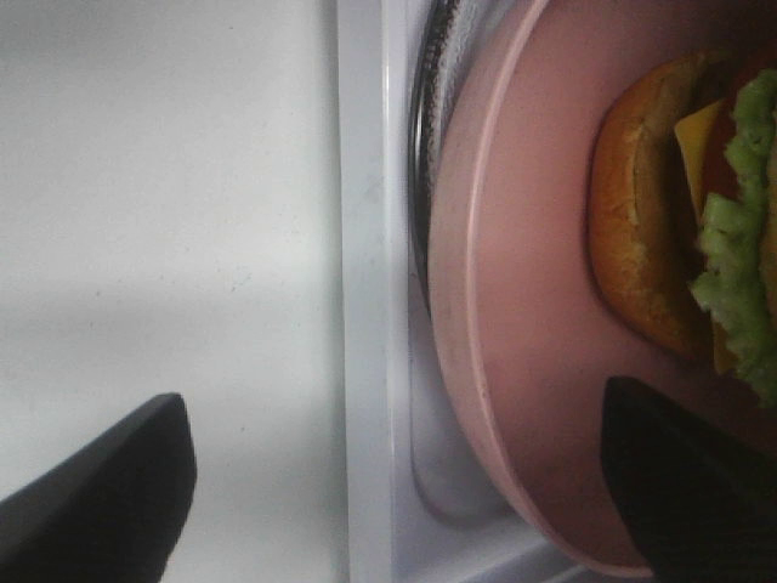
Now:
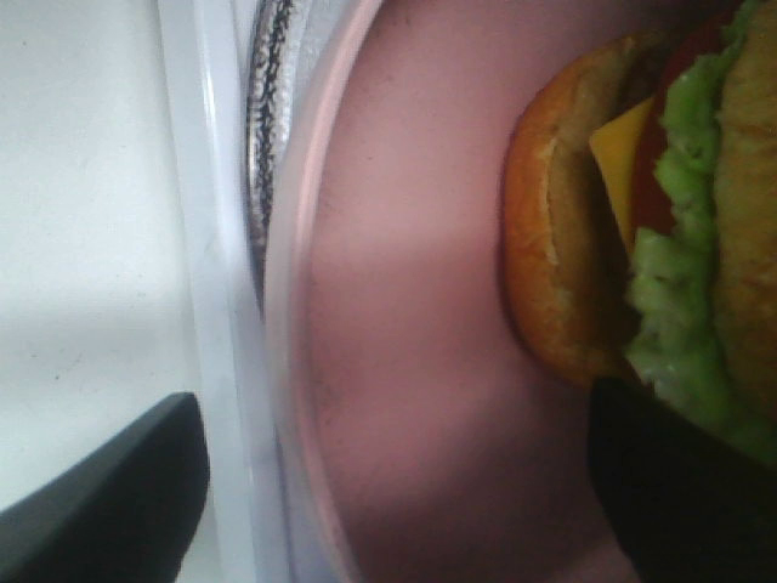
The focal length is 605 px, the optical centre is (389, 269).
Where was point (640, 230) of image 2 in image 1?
[710, 194]
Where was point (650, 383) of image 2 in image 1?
[708, 311]
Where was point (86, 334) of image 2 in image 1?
[255, 259]
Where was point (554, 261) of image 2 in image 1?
[634, 222]
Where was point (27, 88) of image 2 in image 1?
[231, 62]
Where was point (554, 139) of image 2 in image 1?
[640, 127]
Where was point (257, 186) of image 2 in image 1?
[417, 146]
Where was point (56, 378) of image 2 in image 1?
[233, 290]
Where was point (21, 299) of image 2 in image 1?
[215, 225]
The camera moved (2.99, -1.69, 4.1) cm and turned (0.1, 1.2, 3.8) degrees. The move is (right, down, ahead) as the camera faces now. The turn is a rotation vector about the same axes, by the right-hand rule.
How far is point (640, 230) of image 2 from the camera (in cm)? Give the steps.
Match in image 1: (710, 194)
Lens distortion: small
Without the rotation = (710, 194) rotated by (-0.1, -1.2, -3.8) degrees = (688, 175)
Parallax in y = 175 − 230 = -55 px
Pixels from centre = 175 − 269 = -94 px
Depth = (focal length × move down − pixels from centre × move ahead) / parallax = (605 × (-1.69) − (-94) × 4.1) / (-55) = (-1022.45 − (-385.4)) / (-55) = -637.05 / (-55) = 11.6 cm
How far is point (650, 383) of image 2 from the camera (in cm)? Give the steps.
Match in image 1: (708, 311)
Lens distortion: small
Without the rotation = (708, 311) rotated by (-0.1, -1.2, -3.8) degrees = (694, 291)
Parallax in y = 291 − 383 = -92 px
Pixels from centre = 291 − 269 = 22 px
Depth = (focal length × move down − pixels from centre × move ahead) / parallax = (605 × (-1.69) − 22 × 4.1) / (-92) = (-1022.45 − 90.2) / (-92) = -1112.65 / (-92) = 12.1 cm
